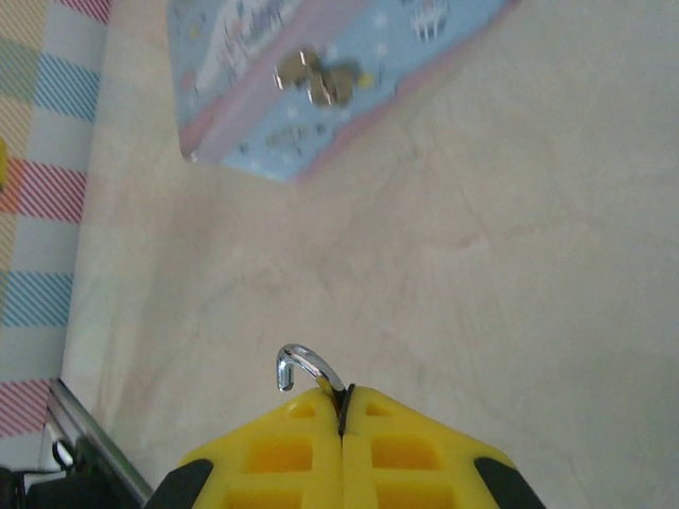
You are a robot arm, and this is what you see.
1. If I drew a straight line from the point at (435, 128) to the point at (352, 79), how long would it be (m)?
My estimate is 0.046m.
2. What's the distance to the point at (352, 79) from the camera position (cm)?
I'd estimate 19.5cm.
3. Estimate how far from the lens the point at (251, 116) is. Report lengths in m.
It's 0.201m away.
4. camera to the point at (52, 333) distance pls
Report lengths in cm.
68.3cm, roughly.
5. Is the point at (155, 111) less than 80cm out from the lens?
yep
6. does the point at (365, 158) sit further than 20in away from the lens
nope
